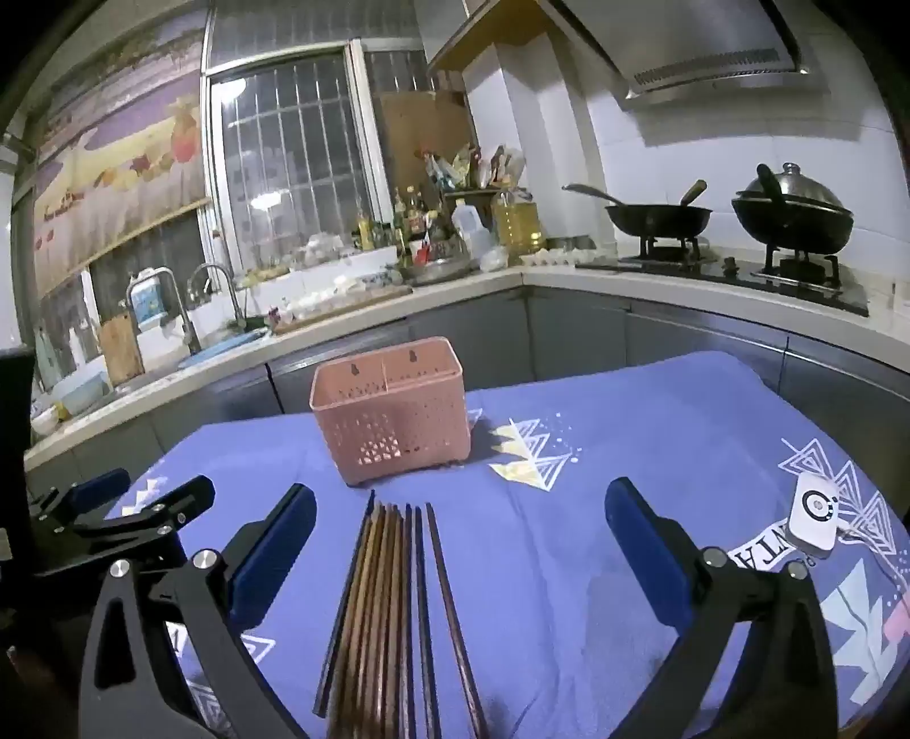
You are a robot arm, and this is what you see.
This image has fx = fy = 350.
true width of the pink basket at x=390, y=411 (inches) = 6.1
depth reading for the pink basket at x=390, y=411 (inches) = 13.8
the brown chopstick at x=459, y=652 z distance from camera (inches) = 7.4
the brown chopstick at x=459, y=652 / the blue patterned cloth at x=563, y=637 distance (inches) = 2.8
